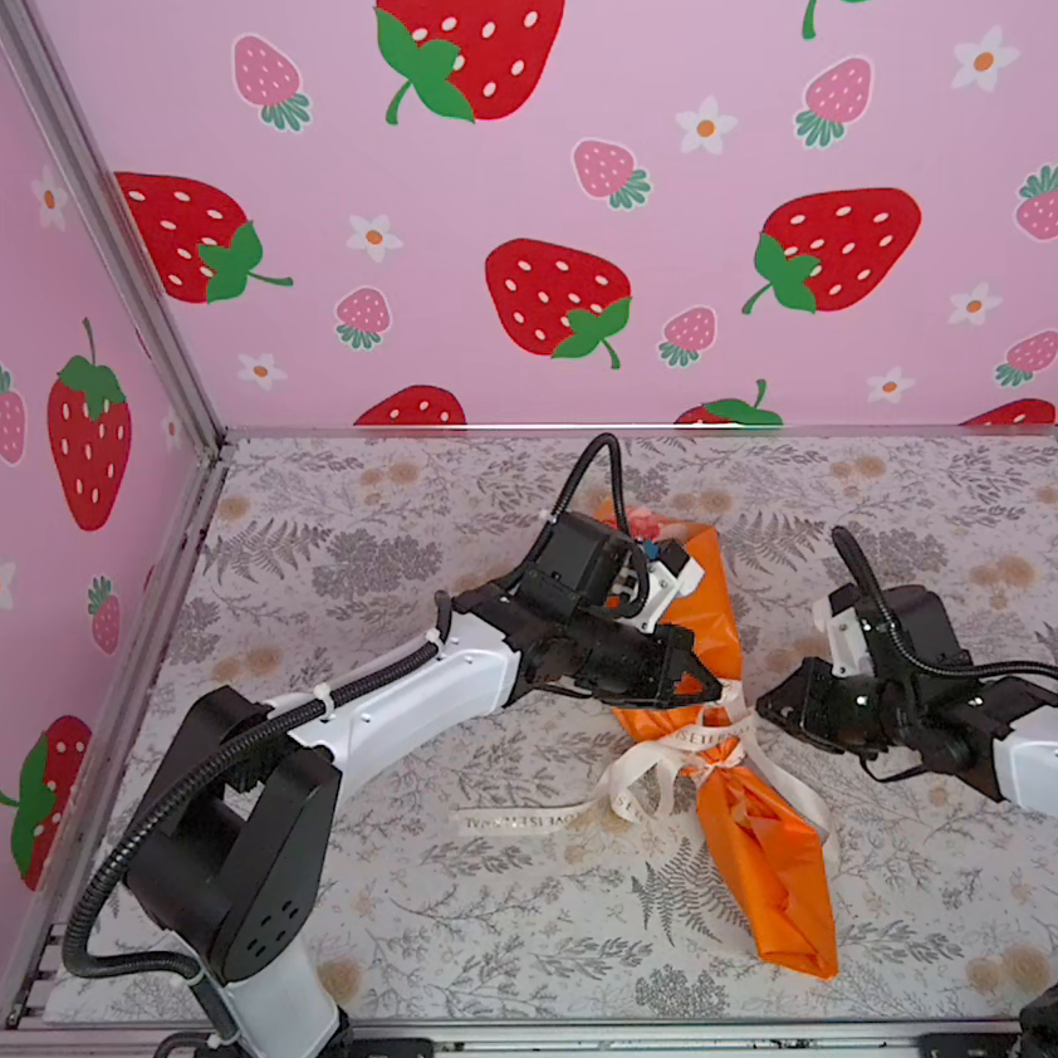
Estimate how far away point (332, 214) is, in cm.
104.2
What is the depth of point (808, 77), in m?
0.921
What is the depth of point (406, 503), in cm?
116.3
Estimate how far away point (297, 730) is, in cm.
48.9
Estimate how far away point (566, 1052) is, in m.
0.782
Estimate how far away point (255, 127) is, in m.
0.952
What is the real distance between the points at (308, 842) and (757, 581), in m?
0.709
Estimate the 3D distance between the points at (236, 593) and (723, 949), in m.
0.664
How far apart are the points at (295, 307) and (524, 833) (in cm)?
68.0
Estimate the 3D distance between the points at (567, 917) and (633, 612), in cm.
30.6
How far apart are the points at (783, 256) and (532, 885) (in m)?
0.743
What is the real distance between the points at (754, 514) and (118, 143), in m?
0.824
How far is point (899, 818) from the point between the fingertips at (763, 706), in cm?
18.3
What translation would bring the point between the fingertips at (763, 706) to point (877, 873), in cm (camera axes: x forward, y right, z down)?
-0.9, 10.7, 15.6
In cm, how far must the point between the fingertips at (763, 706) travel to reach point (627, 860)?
19.5
